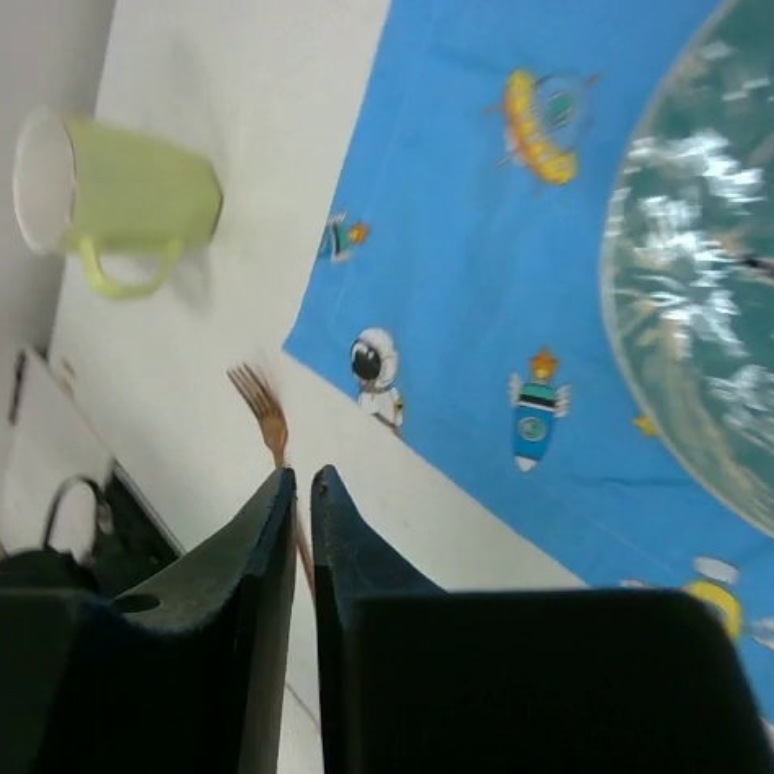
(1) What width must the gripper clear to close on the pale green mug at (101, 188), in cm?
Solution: about 12 cm
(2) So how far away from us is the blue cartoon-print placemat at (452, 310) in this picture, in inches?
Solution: about 13 in
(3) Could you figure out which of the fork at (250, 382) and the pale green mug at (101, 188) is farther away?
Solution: the fork
